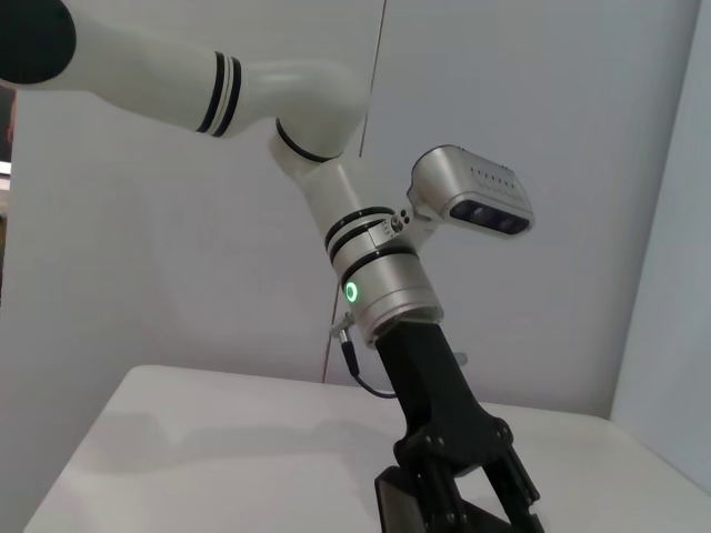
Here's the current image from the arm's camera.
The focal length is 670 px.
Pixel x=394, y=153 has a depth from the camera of 0.770 m.
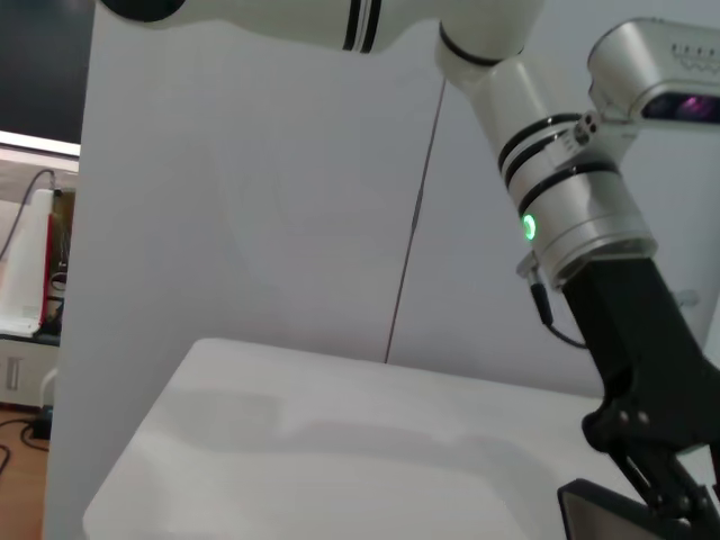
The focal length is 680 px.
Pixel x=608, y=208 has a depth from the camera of 0.392 m.
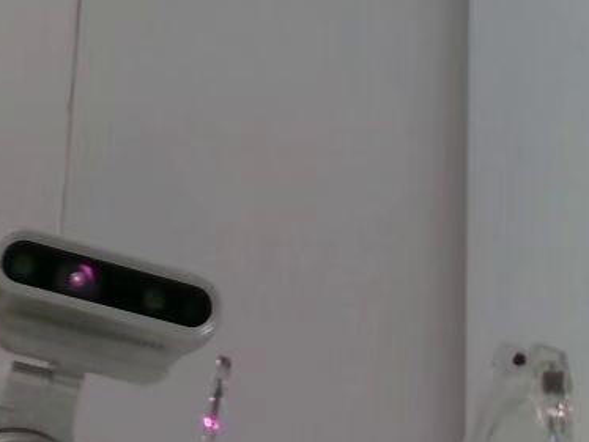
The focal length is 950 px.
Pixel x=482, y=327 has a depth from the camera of 0.833 m.
